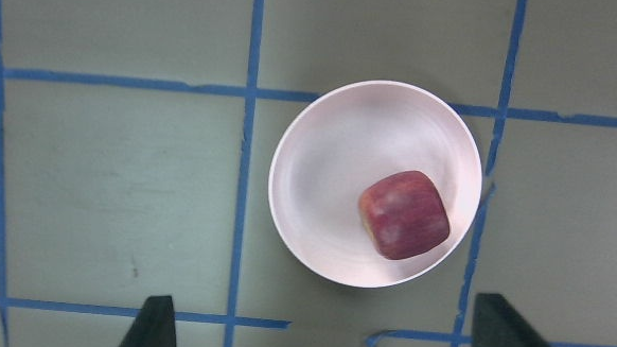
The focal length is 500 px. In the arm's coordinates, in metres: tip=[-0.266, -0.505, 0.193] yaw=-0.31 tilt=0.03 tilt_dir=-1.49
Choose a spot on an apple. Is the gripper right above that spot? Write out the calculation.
Apple: at (403, 215)
Where the gripper would land: (303, 162)
Offset right in the image ~ 0.078 m
Offset up in the image ~ -0.040 m
Image right, in the arm's axes = (cos(yaw), sin(yaw)) = (cos(-0.31), sin(-0.31)) = (0.952, -0.305)
Image up, in the arm's axes = (-sin(yaw), cos(yaw)) = (0.305, 0.952)
Move = offset right * image right + offset up * image up = 0.078 * (0.952, -0.305) + (-0.040) * (0.305, 0.952) = (0.062, -0.062) m
New position = tip + move = (-0.266, -0.505) + (0.062, -0.062) = (-0.204, -0.567) m
Length of the move = sqrt(0.062**2 + (-0.062)**2) = 0.088 m
Lined up (within 0.02 m)? 0.088 >= 0.02, so no
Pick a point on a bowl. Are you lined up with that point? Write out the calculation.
Bowl: at (370, 131)
Where the gripper would land: (303, 162)
Offset right in the image ~ 0.056 m
Offset up in the image ~ 0.024 m
Image right, in the arm's axes = (cos(yaw), sin(yaw)) = (cos(-0.31), sin(-0.31)) = (0.952, -0.305)
Image up, in the arm's axes = (-sin(yaw), cos(yaw)) = (0.305, 0.952)
Move = offset right * image right + offset up * image up = 0.056 * (0.952, -0.305) + 0.024 * (0.305, 0.952) = (0.061, 0.006) m
New position = tip + move = (-0.266, -0.505) + (0.061, 0.006) = (-0.205, -0.499) m
Length of the move = sqrt(0.061**2 + 0.006**2) = 0.061 m
Lined up (within 0.02 m)? 0.061 >= 0.02, so no
